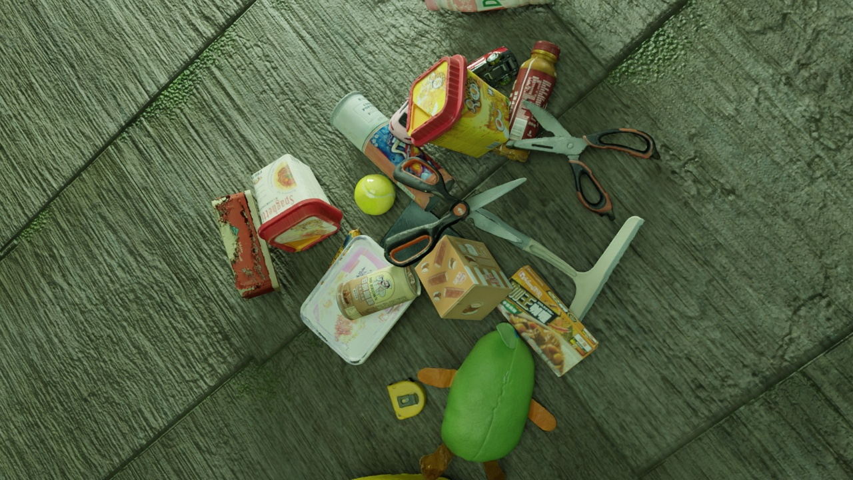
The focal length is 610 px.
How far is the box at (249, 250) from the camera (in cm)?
100.1
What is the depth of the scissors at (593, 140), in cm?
88.7
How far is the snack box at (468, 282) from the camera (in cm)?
89.1
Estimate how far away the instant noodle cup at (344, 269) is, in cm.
97.1
